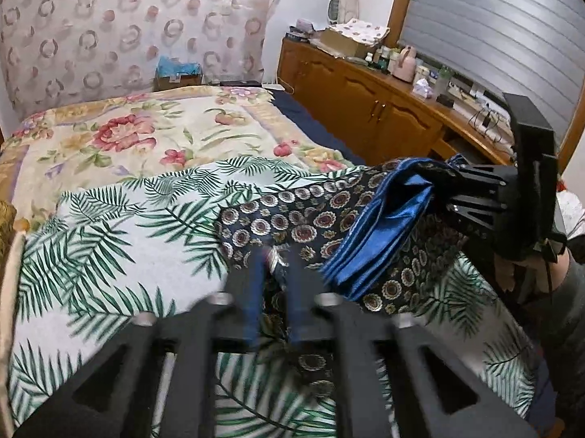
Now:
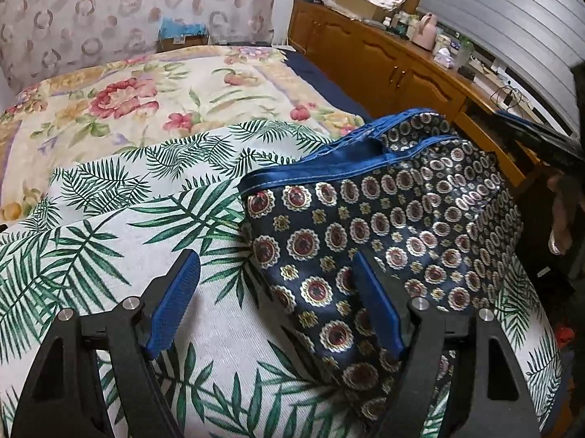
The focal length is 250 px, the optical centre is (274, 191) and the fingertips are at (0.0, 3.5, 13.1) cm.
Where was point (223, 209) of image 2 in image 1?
[202, 217]
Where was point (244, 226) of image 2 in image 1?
[215, 228]
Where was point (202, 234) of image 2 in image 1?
[186, 232]
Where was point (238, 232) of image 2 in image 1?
[212, 232]
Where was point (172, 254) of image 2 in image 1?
[165, 244]
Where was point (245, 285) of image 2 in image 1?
[213, 265]
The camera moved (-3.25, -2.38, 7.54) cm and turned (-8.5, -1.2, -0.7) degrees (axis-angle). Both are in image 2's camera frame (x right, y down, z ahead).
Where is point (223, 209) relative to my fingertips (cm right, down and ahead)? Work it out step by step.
In image 1: (202, 217)
Lens distortion: small
Corrected for the turn = (202, 217) rotated by (8.5, 1.2, 0.7) degrees = (208, 179)
Disparity in y = 179 - 209 = -30 px
Pixels from centre = 179 - 191 = -12 px
Depth = (focal length * move down - pixels from centre * move ahead) / disparity = (250 * (-2.38) - (-12) * 7.54) / (-30) = (-595 - (-90.48)) / (-30) = -504.52 / (-30) = 16.8 cm
Right of the camera = (x - centre x) * depth / focal length = (223 - 274) * 16.8 / 250 = -3.4 cm
Down from the camera = (y - centre y) * depth / focal length = (209 - 191) * 16.8 / 250 = 1.2 cm
Offset = (right, down, depth) - fingertips = (-3.4, 1.2, 16.8) - (0.0, 3.5, 13.1) = (-3.4, -2.3, 3.7) cm
Would the fingertips close on that exact spot? no
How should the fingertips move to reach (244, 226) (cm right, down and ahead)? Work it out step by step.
In image 1: (215, 228)
Lens distortion: small
Corrected for the turn = (215, 228) rotated by (8.5, 1.2, 0.7) degrees = (221, 190)
Disparity in y = 190 - 226 = -36 px
Pixels from centre = 190 - 191 = -1 px
Depth = (focal length * move down - pixels from centre * move ahead) / disparity = (250 * (-2.38) - (-1) * 7.54) / (-36) = (-595 - (-7.54)) / (-36) = -587.46 / (-36) = 16.3 cm
Right of the camera = (x - centre x) * depth / focal length = (244 - 274) * 16.3 / 250 = -2.0 cm
Down from the camera = (y - centre y) * depth / focal length = (226 - 191) * 16.3 / 250 = 2.3 cm
Offset = (right, down, depth) - fingertips = (-2.0, 2.3, 16.3) - (0.0, 3.5, 13.1) = (-2.0, -1.2, 3.2) cm
Would the fingertips close on that exact spot? no
